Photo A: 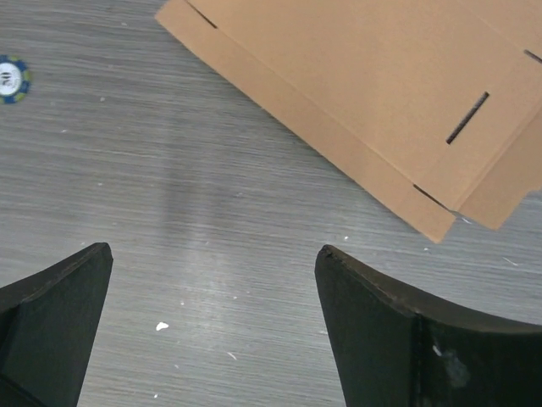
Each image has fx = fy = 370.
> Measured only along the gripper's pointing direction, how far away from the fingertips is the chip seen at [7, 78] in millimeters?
198
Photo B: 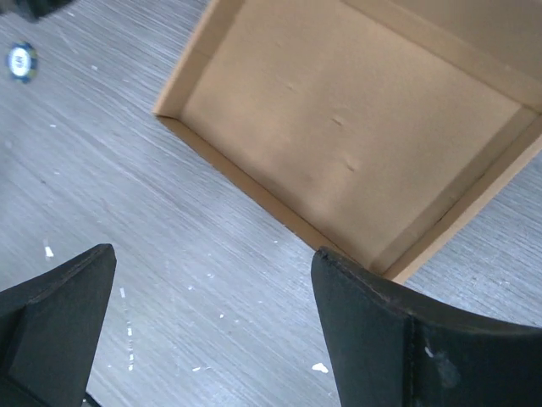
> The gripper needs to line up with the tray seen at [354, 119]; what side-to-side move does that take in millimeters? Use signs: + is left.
-93
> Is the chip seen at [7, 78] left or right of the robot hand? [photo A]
left
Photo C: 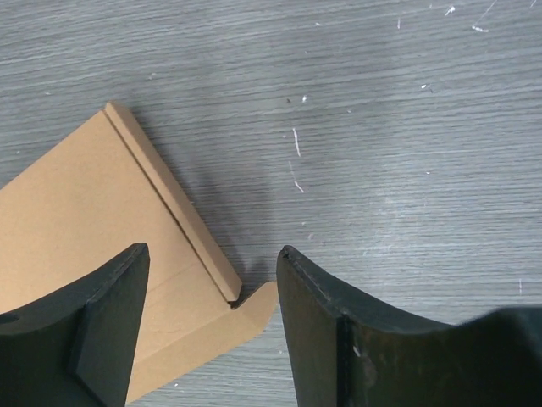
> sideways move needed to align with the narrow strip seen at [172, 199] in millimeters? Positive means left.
22
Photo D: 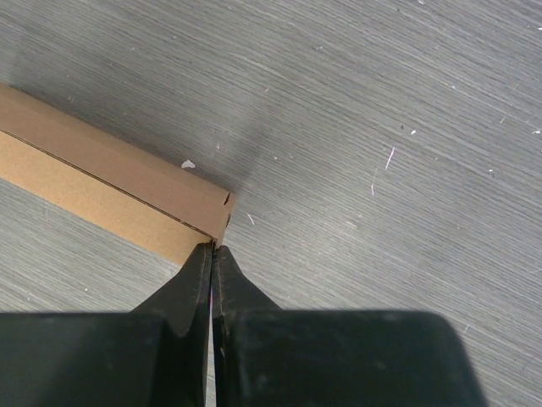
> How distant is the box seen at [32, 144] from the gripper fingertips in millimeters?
87
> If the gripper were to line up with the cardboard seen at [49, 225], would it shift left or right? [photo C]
left
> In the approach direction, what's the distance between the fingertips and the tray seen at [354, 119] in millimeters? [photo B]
115
